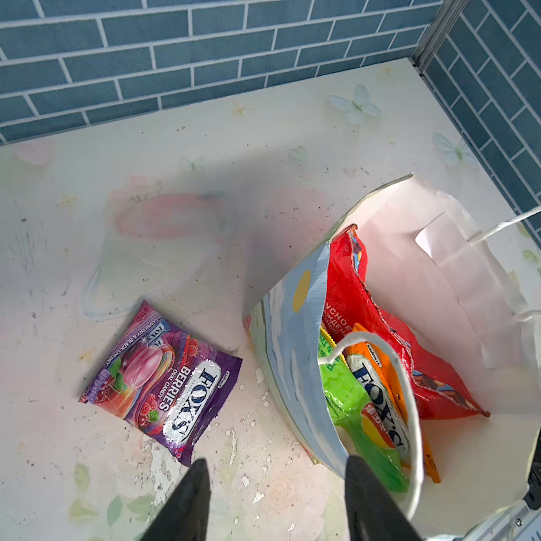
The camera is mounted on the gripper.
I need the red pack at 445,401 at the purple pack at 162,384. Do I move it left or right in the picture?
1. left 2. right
1
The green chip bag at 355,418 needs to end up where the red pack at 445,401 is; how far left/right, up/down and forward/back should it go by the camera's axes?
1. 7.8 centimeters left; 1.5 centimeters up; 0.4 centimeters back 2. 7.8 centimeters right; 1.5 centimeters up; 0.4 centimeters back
2
